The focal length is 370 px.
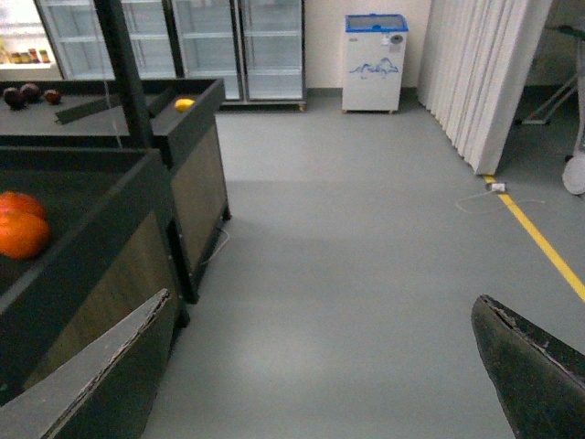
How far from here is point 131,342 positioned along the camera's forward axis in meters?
0.076

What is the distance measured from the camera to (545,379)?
0.243 ft

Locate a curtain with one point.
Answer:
[476,73]

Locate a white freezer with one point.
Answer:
[374,59]

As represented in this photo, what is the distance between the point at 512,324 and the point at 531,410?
1.8 centimetres

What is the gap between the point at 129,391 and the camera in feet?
0.253

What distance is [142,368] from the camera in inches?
3.20

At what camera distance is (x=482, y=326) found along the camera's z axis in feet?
0.310

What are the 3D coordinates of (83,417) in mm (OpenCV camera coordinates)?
(-37, 34, 64)

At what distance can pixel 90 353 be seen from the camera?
7.3 centimetres

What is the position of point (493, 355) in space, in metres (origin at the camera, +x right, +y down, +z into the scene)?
(0.050, 0.033, 0.090)

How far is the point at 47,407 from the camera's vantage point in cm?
6.1

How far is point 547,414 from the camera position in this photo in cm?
7.4
